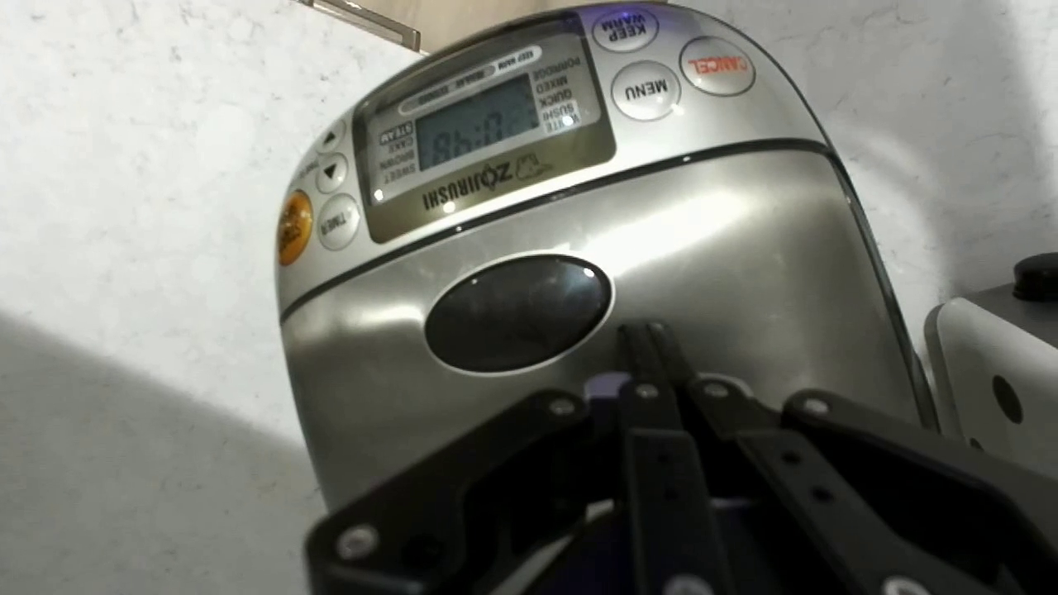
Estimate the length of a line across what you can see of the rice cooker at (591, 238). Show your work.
Actual size ≈ 19.7 cm
Opposite edges: (277, 281), (858, 202)
Size in the image = √((858 - 277)² + (281 - 202)²) = 586 px
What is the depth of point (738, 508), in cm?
9.5
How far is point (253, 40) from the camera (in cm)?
36.7
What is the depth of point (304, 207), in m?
0.211
